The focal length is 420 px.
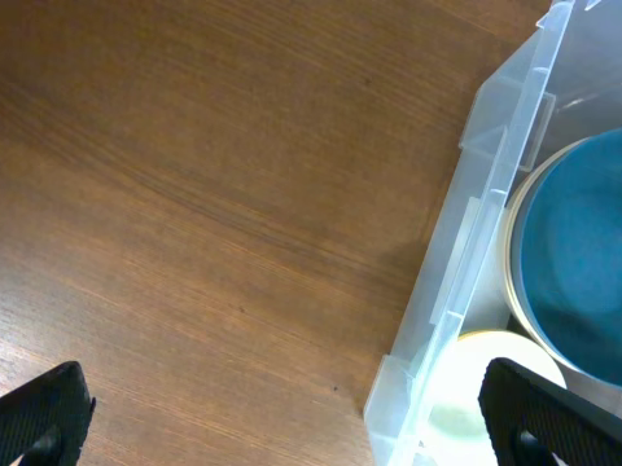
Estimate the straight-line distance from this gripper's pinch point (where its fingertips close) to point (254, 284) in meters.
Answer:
0.294

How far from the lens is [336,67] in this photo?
0.393 m

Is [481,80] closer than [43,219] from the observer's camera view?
No

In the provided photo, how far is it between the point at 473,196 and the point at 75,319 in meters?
0.353

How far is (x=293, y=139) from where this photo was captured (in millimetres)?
389

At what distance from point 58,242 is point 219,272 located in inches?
5.84

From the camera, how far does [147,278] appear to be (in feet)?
1.236

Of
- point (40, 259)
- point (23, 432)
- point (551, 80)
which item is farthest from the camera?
point (551, 80)

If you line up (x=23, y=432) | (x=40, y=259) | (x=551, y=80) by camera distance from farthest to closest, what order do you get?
1. (x=551, y=80)
2. (x=40, y=259)
3. (x=23, y=432)

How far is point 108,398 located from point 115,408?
12mm

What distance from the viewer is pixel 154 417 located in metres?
0.377

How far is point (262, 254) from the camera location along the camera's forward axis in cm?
38.6

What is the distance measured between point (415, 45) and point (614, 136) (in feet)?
0.599

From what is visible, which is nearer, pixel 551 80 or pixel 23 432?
pixel 23 432

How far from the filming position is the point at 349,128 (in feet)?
1.290

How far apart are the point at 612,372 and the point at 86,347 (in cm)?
44.3

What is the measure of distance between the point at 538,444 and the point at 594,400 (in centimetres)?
42.0

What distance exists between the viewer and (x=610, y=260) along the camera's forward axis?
384 millimetres

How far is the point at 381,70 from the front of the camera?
39.6 centimetres

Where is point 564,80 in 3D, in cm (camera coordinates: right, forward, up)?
(23.3, 39.7, 14.0)

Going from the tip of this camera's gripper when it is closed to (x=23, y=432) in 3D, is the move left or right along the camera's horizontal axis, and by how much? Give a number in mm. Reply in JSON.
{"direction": "left", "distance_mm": 44}

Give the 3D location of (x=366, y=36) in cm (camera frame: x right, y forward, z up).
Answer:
(5.1, 39.5, 18.3)

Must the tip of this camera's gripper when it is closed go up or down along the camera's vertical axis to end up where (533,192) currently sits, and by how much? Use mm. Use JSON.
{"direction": "up", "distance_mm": 65}

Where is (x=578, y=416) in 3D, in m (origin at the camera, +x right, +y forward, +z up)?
(0.043, 0.069, -0.029)

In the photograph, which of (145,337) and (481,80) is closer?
(145,337)

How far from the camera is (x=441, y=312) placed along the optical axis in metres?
0.270

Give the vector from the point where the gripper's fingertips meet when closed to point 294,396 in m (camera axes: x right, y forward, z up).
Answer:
(-0.010, 0.293, -0.118)
